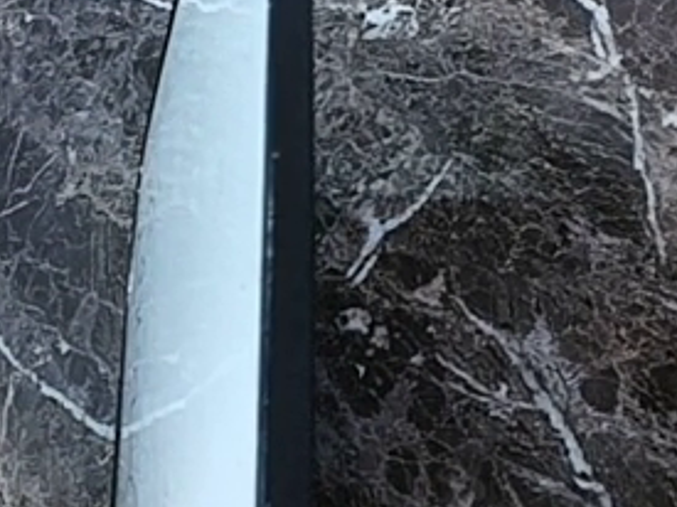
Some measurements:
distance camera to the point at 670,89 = 13.3 inches
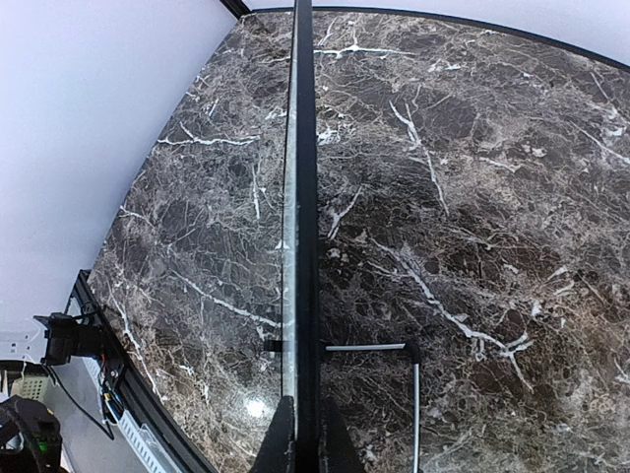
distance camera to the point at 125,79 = 22.6 inches
